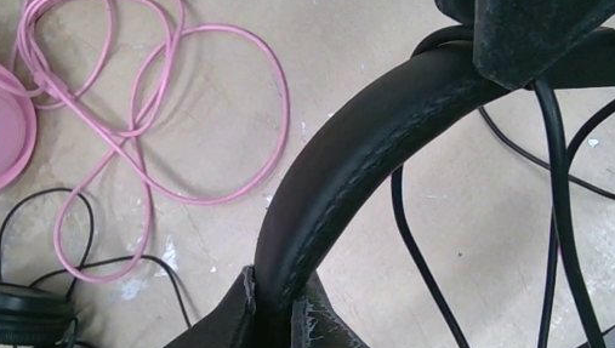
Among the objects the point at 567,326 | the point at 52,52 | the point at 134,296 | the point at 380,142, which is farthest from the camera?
the point at 52,52

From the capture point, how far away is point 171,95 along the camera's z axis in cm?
38.3

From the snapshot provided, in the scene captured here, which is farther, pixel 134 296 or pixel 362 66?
pixel 134 296

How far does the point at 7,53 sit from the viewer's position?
413 millimetres

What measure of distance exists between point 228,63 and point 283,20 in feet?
0.16

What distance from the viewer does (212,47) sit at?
37.8 centimetres

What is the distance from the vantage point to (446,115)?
0.11m

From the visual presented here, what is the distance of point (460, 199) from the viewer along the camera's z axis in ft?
1.10

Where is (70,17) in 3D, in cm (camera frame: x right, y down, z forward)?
(-18.1, -12.0, 40.4)

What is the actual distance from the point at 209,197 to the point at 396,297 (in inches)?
5.79

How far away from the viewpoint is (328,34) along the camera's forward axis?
36.2cm

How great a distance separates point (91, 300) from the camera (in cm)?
38.5

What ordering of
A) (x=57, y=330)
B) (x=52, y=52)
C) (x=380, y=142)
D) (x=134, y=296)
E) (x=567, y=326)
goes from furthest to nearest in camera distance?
(x=52, y=52), (x=134, y=296), (x=57, y=330), (x=567, y=326), (x=380, y=142)

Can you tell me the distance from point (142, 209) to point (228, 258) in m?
0.07

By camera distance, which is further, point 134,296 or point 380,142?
point 134,296

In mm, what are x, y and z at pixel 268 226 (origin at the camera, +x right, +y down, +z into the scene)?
(-9, 12, 121)

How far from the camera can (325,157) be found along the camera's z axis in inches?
4.43

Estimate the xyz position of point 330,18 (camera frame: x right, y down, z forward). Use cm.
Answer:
(1.6, -10.7, 36.2)

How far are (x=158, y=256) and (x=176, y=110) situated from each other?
0.11 meters

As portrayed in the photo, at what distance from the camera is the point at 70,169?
0.40 meters

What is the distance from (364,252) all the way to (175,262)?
136 millimetres

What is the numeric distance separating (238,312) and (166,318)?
29.0 cm

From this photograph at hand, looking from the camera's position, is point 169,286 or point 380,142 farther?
point 169,286
